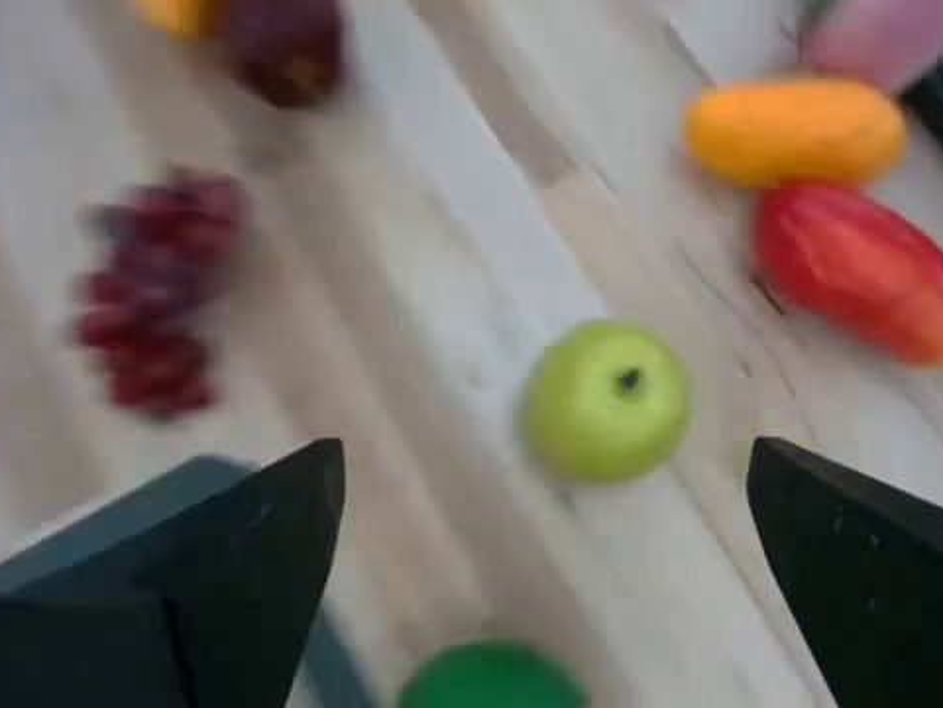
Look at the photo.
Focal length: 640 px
**Question:** I need the green apple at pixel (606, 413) at the red fruit at pixel (849, 262). Do I move it left or right in the picture?
**Answer:** Right

**Question:** Would the gripper's fingertips pass the red fruit at pixel (849, 262) on a forward move of 0.1m? Write 1 for yes and 0 for no.
**Answer:** 0

